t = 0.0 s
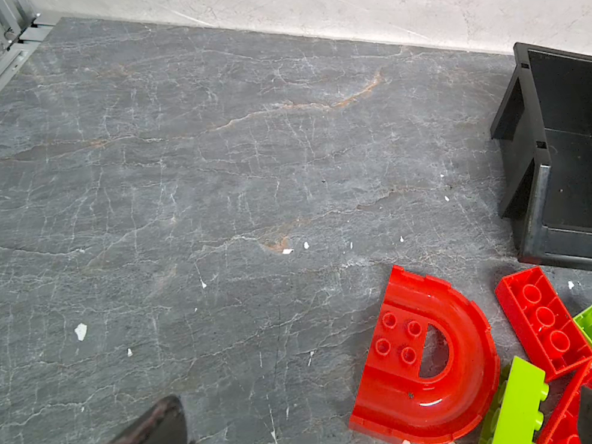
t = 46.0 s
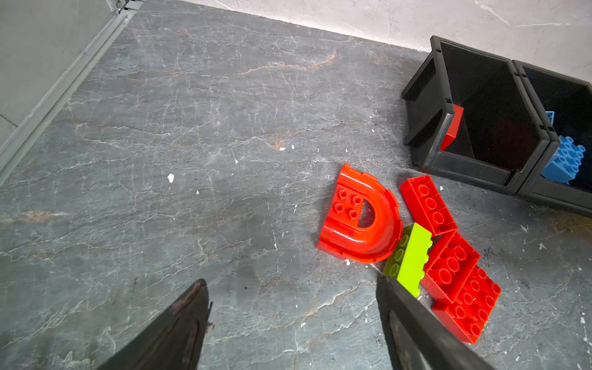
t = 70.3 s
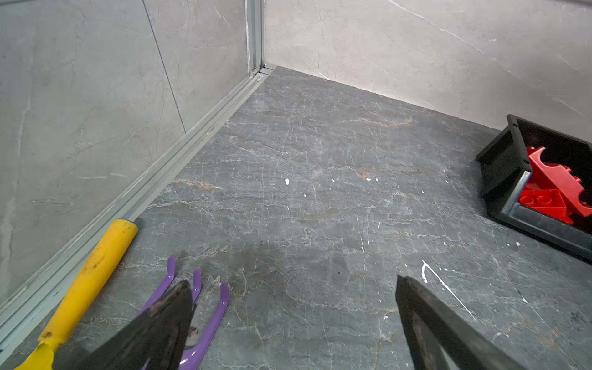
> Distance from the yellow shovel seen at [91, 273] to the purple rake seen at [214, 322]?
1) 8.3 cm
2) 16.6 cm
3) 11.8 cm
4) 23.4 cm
3
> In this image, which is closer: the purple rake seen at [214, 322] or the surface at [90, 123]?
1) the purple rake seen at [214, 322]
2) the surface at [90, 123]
1
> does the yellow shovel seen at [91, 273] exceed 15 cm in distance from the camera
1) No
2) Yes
2
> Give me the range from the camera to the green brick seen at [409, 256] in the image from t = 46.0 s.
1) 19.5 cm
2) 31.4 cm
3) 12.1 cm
1
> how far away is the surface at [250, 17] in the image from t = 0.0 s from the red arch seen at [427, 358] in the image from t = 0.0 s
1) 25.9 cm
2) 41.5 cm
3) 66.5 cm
2
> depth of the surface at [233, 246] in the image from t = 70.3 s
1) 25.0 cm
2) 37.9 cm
1
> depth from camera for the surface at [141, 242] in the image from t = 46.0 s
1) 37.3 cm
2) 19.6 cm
2
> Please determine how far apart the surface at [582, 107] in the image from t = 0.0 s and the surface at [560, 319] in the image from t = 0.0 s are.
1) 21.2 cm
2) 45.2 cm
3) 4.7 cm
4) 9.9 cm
1
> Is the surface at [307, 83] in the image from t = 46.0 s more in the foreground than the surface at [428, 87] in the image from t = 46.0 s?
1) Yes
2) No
2
